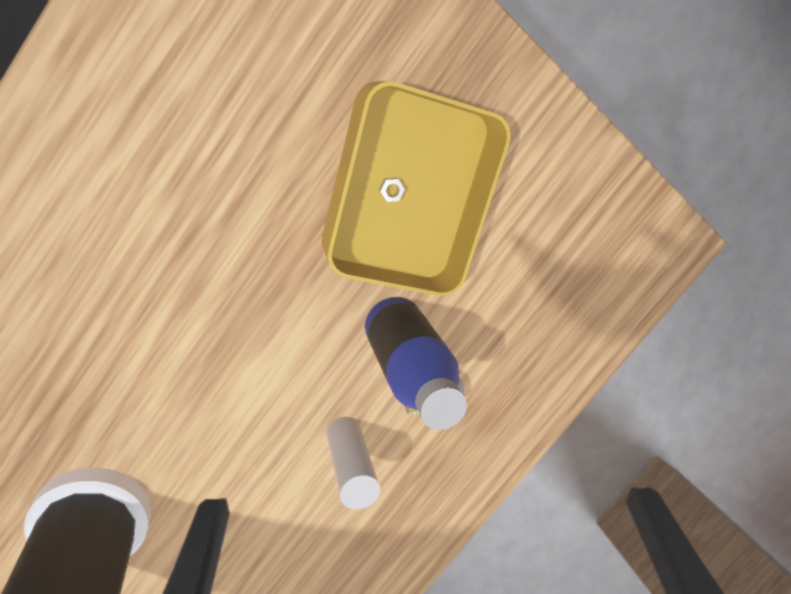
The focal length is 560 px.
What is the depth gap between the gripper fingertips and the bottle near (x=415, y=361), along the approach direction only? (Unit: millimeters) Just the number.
215

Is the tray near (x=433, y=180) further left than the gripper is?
nope

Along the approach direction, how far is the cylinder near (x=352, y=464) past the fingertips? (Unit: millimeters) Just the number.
221

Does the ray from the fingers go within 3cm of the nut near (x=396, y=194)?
nope

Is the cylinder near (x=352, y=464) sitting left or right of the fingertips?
left

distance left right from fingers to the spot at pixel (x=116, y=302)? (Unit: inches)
left by 7.9

